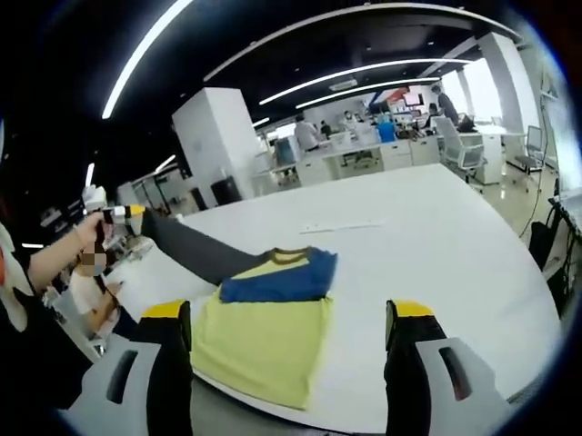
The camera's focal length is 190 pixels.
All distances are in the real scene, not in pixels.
distance from the point at column 308, row 262 to the point at column 417, row 94 is roughly 548 cm
Checking the point at column 344, row 313 against the point at column 417, row 94, the farther from the camera turns out to be the point at column 417, row 94.
From the viewpoint of this photo, the point at column 291, row 258 is 57 cm away.
The z-distance from the camera to the point at column 308, row 262 is 53 cm.
In this image, the depth of the point at column 317, row 300 is roughly 39 cm.
The estimated depth of the point at column 204, row 119 from the camera is 272 cm.
The distance between the lens and the point at column 240, row 174 is 305 cm.
